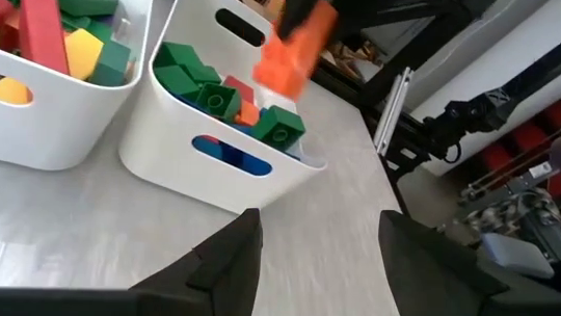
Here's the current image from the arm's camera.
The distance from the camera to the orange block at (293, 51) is 21.1 centimetres.
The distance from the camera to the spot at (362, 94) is 60.1 centimetres.
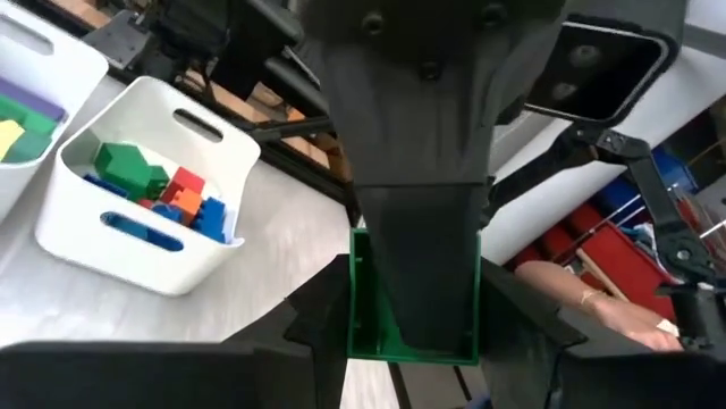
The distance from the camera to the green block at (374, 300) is 9.5 centimetres.
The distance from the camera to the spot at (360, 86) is 7.0 centimetres.
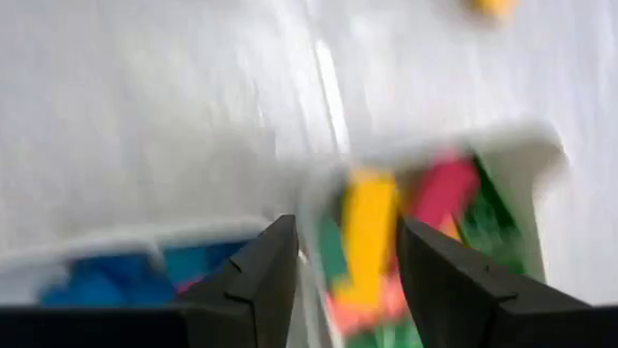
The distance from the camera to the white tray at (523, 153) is 19.5 centimetres.
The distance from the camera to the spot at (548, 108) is 26.5 centimetres.
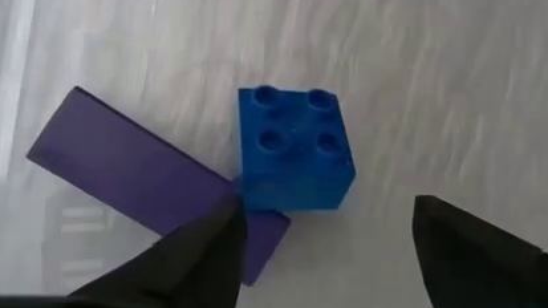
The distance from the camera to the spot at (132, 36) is 14.2 centimetres.
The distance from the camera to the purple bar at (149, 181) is 12.6 centimetres.
